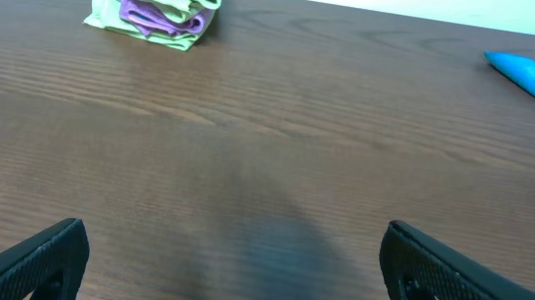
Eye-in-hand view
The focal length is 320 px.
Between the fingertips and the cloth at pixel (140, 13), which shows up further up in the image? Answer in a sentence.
In the image, the cloth at pixel (140, 13) appears further up.
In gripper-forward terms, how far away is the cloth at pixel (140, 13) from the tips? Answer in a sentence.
The forward offset of the cloth at pixel (140, 13) from the gripper's fingertips along the gripper's axis is 13.1 inches.
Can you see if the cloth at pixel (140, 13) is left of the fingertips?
yes
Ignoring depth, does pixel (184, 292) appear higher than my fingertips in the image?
No.
